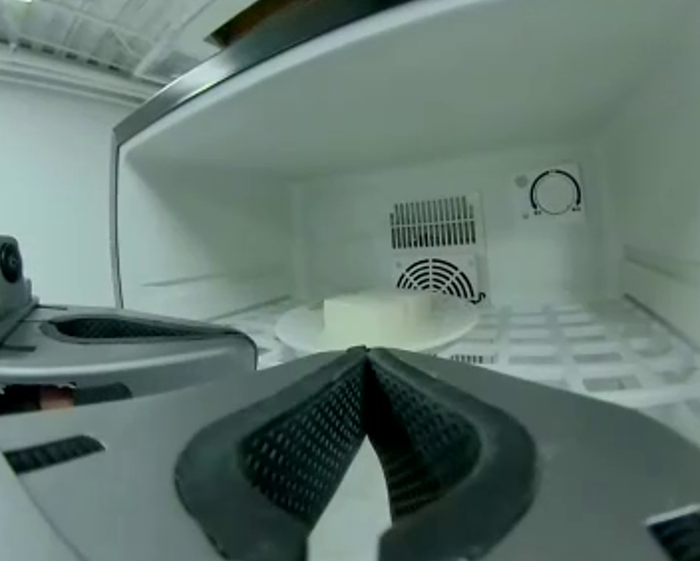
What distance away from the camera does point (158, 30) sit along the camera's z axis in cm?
238.1

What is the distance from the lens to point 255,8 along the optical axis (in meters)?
2.28

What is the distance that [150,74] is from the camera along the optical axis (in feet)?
9.72

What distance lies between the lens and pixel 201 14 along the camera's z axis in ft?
6.86

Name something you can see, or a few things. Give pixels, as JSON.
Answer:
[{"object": "wire shelf", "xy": [619, 355]}, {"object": "white plate", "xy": [303, 329]}]

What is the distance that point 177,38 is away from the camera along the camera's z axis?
2.38 m

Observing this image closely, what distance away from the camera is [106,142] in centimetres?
324.6
